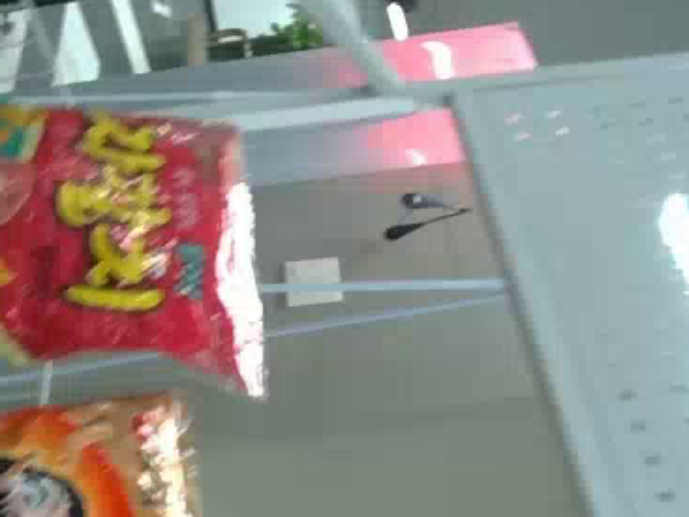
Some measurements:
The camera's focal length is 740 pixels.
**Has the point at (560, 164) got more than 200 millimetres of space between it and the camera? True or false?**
true

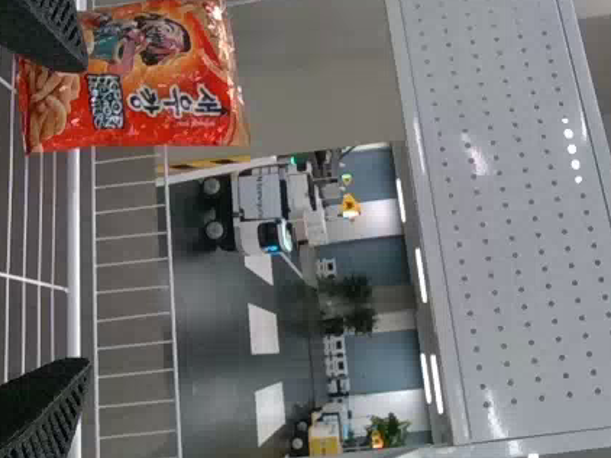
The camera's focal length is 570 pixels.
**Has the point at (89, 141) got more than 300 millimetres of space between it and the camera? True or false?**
true

